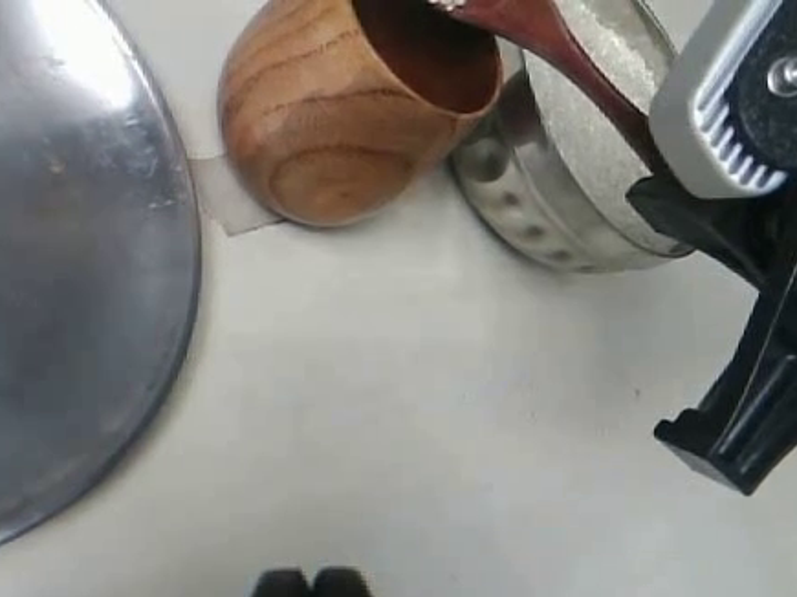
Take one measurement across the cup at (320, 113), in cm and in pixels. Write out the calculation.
Physical span ≈ 8.5 cm
Endpoints: (220, 113), (484, 113)
Apparent span = 484 - 220 = 264 px
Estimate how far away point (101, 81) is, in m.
0.27
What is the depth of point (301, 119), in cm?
27.3
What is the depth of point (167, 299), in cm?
26.8
